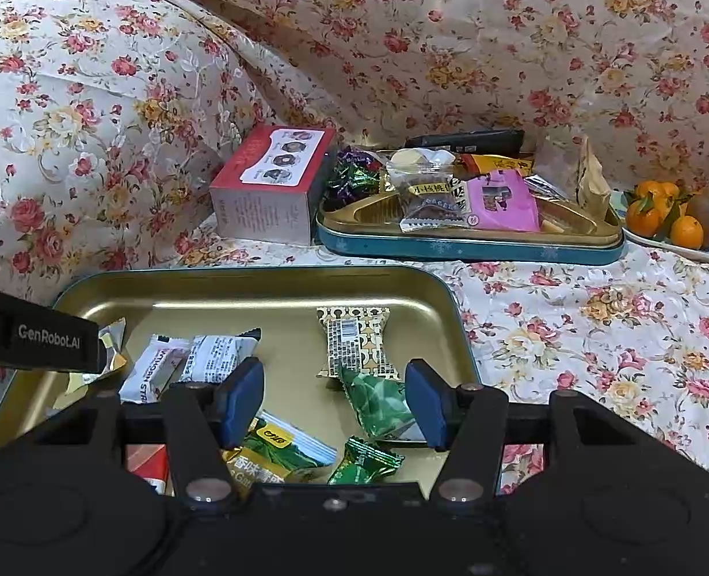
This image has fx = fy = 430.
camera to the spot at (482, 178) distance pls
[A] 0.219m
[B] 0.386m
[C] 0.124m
[B] 0.386m
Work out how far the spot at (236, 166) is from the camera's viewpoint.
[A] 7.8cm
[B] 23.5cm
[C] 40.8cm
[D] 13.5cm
[C] 40.8cm
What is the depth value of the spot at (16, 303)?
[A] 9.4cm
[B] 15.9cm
[A] 9.4cm
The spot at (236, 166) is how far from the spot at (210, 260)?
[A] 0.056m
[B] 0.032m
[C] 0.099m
[C] 0.099m
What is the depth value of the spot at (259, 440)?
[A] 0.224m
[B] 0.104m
[A] 0.224m
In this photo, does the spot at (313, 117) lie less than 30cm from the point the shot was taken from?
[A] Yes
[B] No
[B] No
